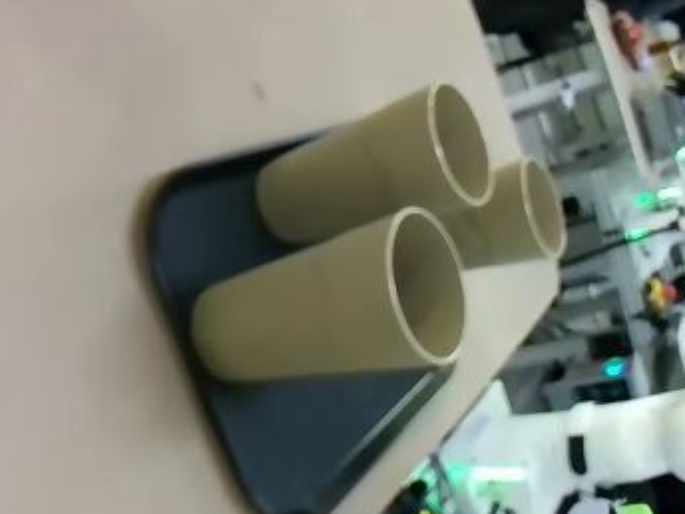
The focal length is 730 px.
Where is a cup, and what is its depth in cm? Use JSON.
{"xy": [415, 154], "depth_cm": 44.7}
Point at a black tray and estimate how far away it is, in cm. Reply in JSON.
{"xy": [301, 439], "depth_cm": 52.0}
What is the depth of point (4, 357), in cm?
34.5
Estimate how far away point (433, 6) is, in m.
0.912
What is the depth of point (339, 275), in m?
0.382
